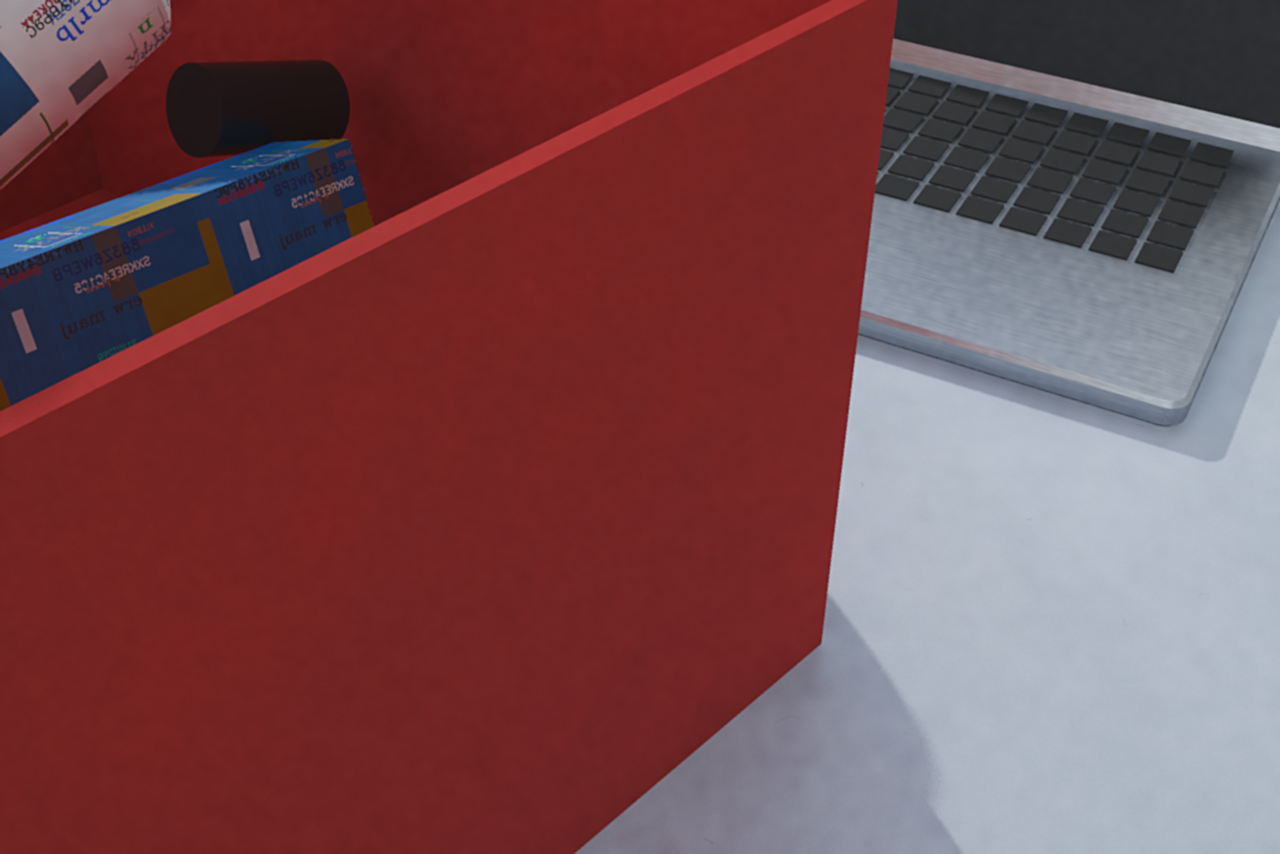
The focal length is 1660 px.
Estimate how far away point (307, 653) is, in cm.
33.0
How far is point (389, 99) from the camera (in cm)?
53.9
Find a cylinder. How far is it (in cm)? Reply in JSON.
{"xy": [254, 105], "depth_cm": 49.0}
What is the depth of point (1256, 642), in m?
0.524
